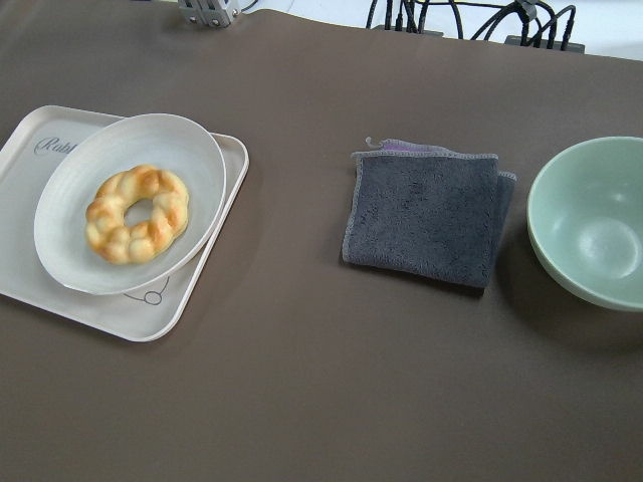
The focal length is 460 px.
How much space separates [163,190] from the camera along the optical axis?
0.440 metres

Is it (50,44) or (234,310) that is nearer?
(234,310)

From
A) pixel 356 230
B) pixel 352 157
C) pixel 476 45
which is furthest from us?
pixel 476 45

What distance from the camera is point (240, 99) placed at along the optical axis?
1.682 feet

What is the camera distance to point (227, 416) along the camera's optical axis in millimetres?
369

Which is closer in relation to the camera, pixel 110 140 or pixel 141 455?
pixel 141 455

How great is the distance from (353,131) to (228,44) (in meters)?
0.208

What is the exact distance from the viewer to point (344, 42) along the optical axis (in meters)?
0.520

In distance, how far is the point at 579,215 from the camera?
367 mm

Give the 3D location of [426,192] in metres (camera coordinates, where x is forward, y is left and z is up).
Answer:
(0.411, -0.092, 0.042)

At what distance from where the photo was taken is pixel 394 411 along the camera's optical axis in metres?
0.347

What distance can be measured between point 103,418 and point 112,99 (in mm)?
364

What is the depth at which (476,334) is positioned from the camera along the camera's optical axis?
0.359m

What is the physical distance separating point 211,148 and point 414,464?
13.01 inches

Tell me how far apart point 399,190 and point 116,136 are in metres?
0.306

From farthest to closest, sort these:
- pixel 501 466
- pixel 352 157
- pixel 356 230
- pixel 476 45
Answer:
pixel 476 45
pixel 352 157
pixel 356 230
pixel 501 466

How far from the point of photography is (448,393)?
13.60 inches

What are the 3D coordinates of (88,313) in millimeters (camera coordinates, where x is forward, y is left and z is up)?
(431, 217, -69)

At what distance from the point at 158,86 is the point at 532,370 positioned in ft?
1.607

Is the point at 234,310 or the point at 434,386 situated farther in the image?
the point at 234,310

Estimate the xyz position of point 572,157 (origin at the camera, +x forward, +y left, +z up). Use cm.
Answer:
(35.2, -18.9, 6.2)

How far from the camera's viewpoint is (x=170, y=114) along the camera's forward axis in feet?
1.573

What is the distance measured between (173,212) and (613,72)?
1.421ft
